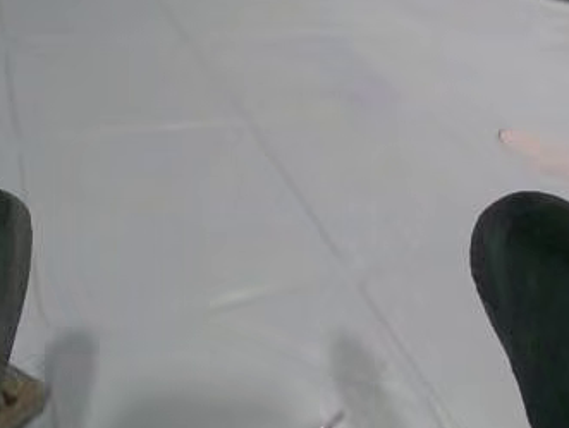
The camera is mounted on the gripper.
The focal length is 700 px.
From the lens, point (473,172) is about 334 millimeters away.
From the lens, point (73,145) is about 275 millimeters away.
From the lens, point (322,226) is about 267 millimeters away.
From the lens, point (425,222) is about 286 millimeters away.
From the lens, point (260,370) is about 197 millimeters away.
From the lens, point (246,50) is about 409 millimeters away.
